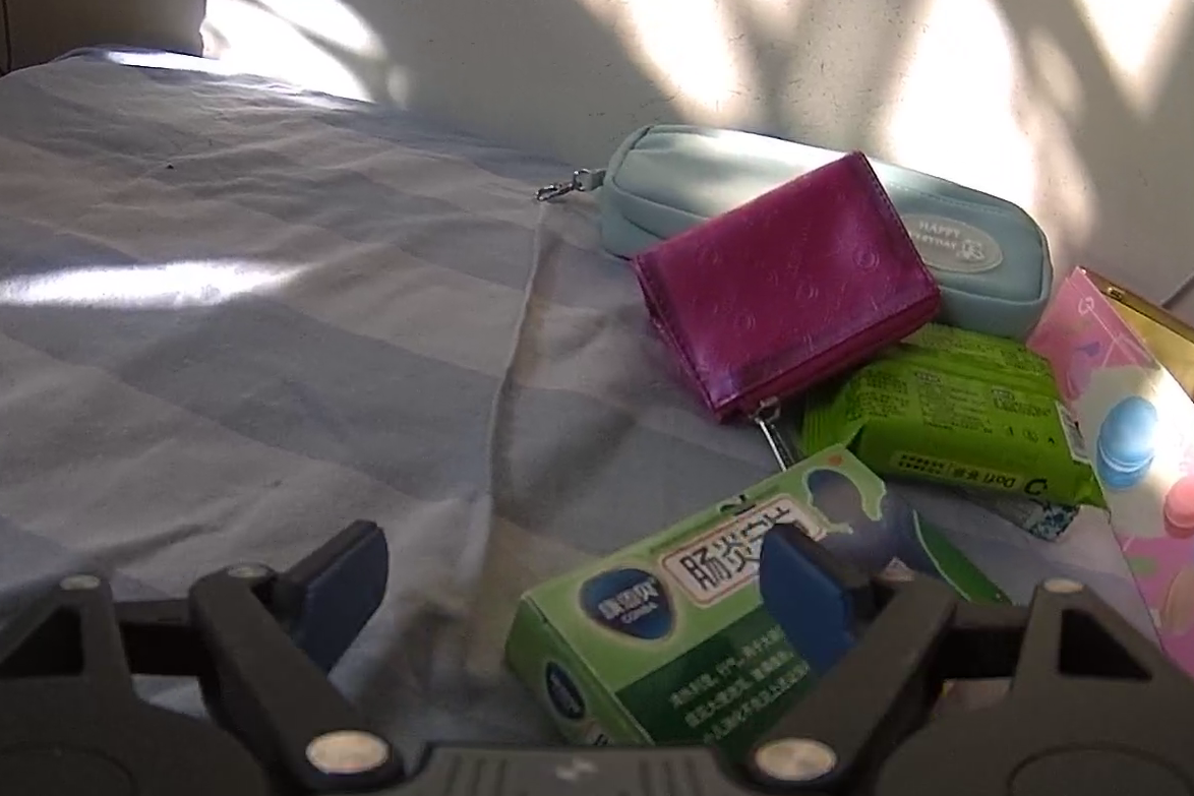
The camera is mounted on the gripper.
- With a gradient filter shading the upper part of the frame, which of the magenta purse or the green packet at <964, 409> receives heavier shading?
- The magenta purse.
- Suppose a half-photo thumbnail must exclude the magenta purse. Which half, left or right, should it show?
- Left.
- Ranking the objects by how close they appear to the image's bottom edge, closest first, does the magenta purse rank above the green packet at <964, 409>?
- No.
